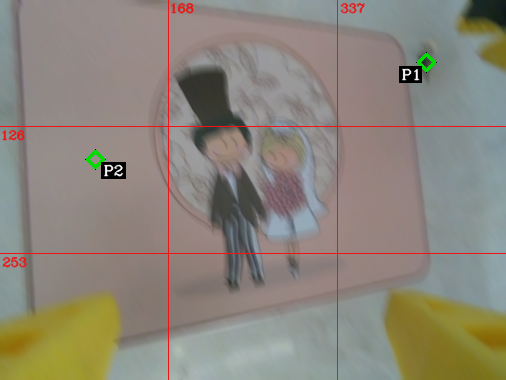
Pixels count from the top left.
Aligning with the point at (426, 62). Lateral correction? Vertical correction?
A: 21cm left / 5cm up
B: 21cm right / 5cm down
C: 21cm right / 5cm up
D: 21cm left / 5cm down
C

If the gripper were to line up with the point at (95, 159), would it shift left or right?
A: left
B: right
A

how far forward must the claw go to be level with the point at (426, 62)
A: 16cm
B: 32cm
B

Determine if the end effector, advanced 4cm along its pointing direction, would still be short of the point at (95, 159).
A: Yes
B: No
A

